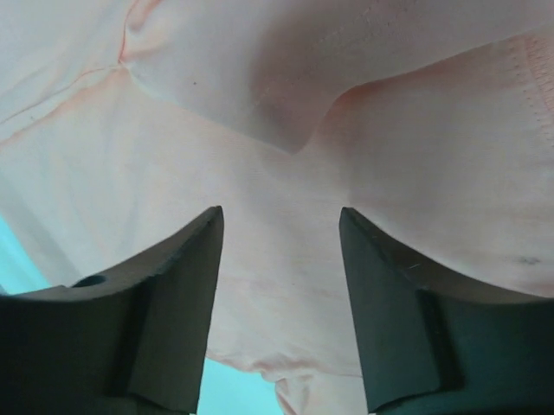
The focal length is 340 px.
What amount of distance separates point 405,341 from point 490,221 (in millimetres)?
81

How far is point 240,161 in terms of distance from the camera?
0.603ft

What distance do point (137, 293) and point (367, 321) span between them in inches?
2.75

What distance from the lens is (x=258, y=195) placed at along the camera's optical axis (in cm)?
18.6

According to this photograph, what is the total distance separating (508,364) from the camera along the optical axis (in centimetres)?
4.3

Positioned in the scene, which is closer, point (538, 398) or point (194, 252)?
point (538, 398)

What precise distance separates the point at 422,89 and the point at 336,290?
0.360 feet

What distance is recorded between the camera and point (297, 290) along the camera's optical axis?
0.656ft

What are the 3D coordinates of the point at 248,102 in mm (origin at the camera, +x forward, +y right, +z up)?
(163, -16, 52)

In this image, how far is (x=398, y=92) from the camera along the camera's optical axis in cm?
13.1

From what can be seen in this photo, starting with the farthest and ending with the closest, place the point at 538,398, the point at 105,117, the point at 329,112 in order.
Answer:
the point at 105,117 > the point at 329,112 > the point at 538,398

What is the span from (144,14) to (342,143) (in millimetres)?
126

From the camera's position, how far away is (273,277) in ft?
0.67

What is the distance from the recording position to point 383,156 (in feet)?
0.47

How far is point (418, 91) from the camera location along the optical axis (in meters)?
0.13

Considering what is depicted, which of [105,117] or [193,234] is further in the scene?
[105,117]

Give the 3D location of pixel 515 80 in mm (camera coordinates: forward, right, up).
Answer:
(111, 78, 43)

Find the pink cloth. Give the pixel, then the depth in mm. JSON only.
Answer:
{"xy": [416, 147], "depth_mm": 136}
